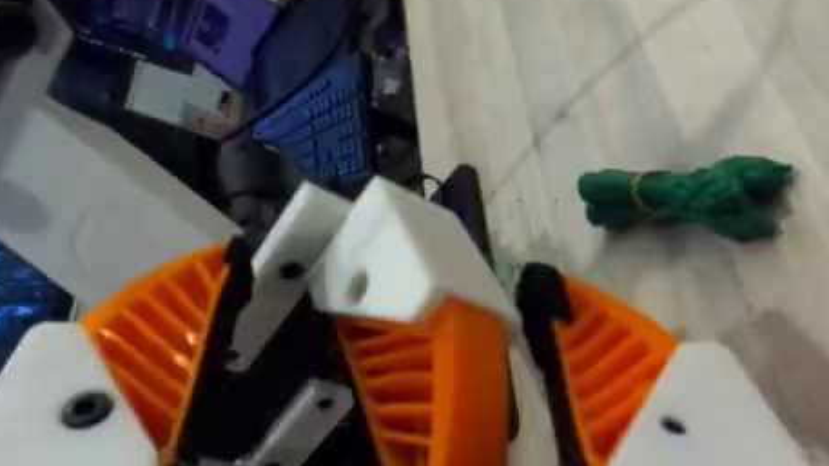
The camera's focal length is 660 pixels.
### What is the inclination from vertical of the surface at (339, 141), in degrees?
80°

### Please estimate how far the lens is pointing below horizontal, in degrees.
25°

